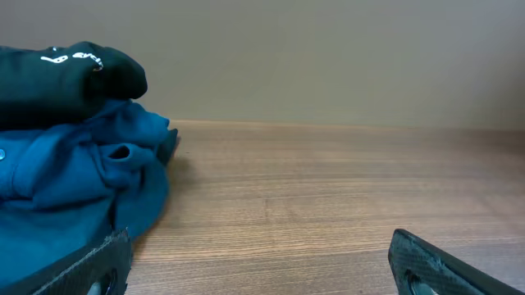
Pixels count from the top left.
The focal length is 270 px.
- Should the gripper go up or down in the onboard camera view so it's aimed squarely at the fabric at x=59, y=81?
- up
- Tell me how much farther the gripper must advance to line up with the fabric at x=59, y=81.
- 16.8 cm
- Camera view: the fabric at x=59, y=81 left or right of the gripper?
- left
